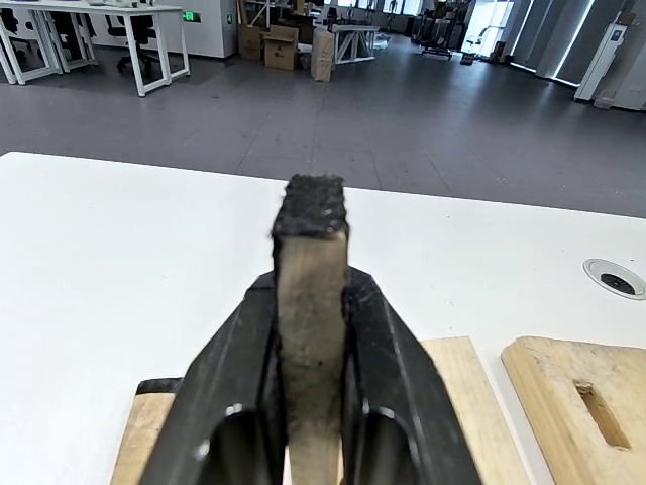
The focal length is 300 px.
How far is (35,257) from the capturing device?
247mm

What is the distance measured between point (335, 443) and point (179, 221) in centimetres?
28.2

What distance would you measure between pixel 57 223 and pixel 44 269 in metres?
0.07

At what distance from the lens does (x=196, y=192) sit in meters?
0.34

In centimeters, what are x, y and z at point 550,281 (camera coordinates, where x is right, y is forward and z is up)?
(21.3, 28.8, -2.1)

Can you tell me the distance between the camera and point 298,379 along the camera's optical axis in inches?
2.54

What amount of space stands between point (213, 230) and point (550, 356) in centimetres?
28.2

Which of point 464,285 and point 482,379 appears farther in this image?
point 464,285

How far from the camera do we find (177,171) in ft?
1.24

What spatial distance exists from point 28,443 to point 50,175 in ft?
1.03

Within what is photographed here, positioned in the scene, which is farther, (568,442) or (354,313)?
(568,442)

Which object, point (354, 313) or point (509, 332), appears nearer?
point (354, 313)

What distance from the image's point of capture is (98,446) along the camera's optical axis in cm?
15.2

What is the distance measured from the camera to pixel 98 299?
8.71 inches

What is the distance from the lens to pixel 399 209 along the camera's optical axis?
1.183ft

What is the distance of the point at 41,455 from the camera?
0.478 ft

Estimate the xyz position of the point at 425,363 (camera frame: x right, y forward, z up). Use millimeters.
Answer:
(20, 60, -20)

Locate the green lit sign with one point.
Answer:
(193,15)
